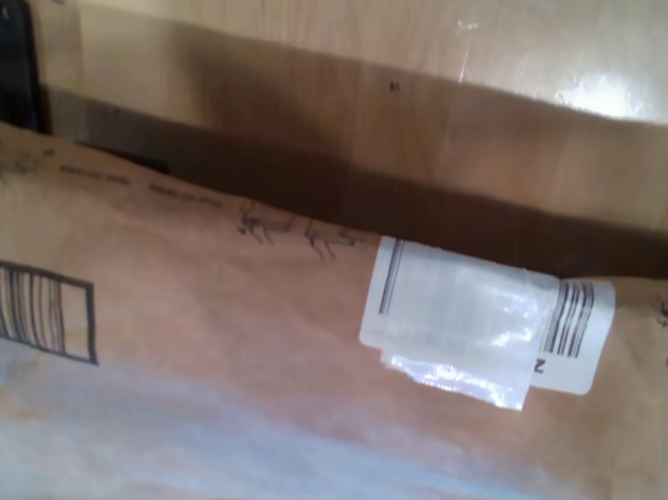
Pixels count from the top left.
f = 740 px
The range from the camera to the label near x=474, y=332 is 236 mm.
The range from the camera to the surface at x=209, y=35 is 316 mm.
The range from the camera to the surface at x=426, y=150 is 309 mm.
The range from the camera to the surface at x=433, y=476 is 266 mm.
